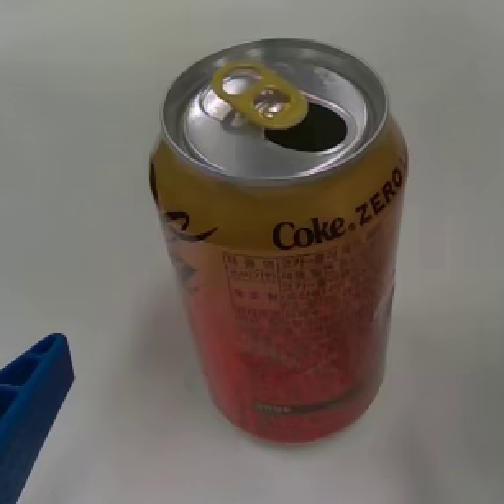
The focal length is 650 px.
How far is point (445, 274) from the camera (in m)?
0.270
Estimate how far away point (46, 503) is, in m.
0.206
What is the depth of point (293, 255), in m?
0.144
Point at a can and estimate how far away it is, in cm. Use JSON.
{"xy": [279, 202], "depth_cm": 14.0}
